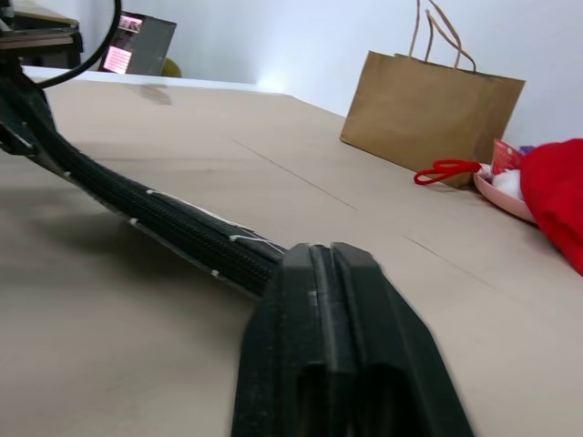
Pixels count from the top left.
Q1. Please compare point [384, 285] and point [150, 422] and say which is nearer to the camera.
A1. Point [384, 285].

Q2. Please compare point [226, 134] and point [514, 188] and say which is nearer to the camera.
A2. Point [514, 188].

Q3. Depth estimate for point [262, 155], please.
A3. About 46.6 cm.

Q4. Please report the distance between the lens and point [262, 150].
A4. About 48.3 cm.

Q5. Along the viewing direction, how far away is point [559, 146]?
A5. About 43.3 cm.

Q6. I'd like to know the distance between point [514, 188] and point [226, 134].
A6. About 38.6 cm.

Q7. What is the distance between point [262, 155] and point [384, 285], measured point to point?
A7. About 40.9 cm.

Q8. Checking: how far is point [262, 150] from point [150, 422]?
A8. About 38.9 cm.

